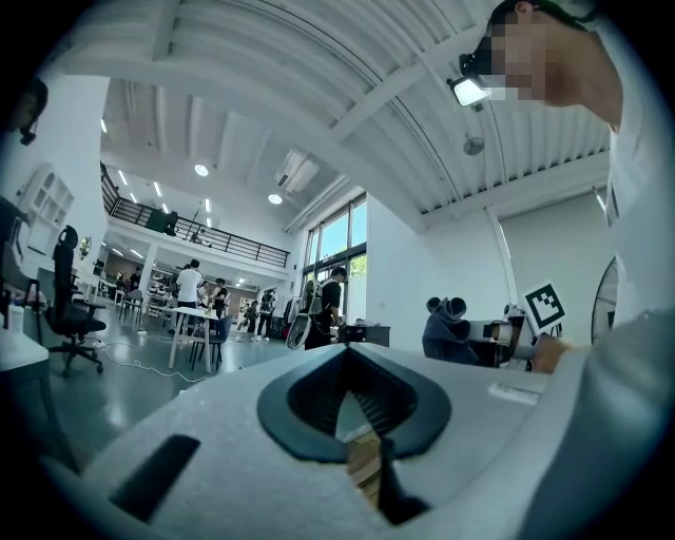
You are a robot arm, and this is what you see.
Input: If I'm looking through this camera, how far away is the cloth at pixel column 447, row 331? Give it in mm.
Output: approximately 184 millimeters
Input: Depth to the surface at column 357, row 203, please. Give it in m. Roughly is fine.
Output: approximately 4.74 meters
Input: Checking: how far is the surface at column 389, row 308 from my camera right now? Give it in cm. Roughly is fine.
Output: approximately 267 centimeters
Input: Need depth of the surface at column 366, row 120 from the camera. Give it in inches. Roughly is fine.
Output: approximately 46 inches
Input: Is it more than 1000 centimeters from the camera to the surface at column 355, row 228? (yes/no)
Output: no
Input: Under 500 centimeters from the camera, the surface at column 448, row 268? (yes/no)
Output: yes
